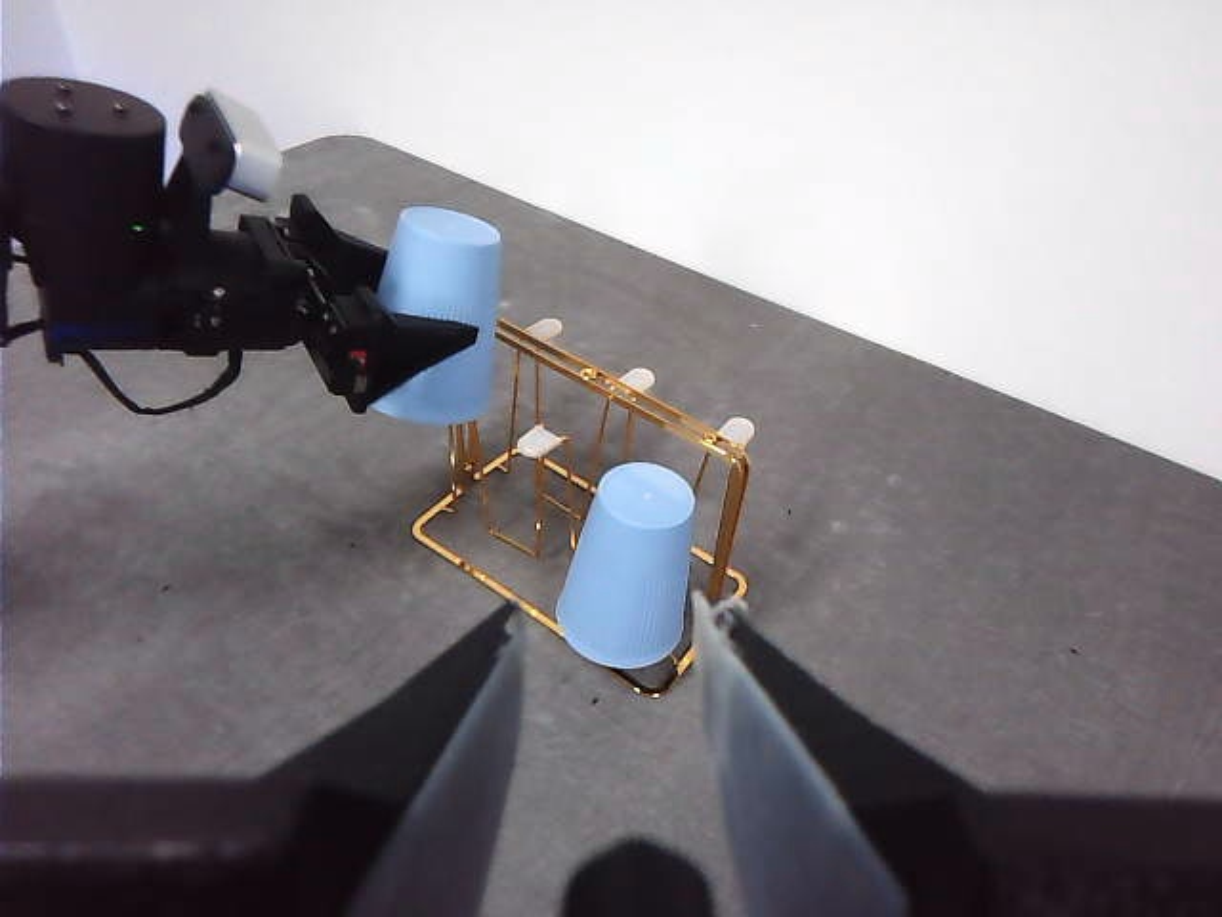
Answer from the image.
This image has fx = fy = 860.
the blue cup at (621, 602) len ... 13 cm.
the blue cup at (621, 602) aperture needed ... 7 cm.
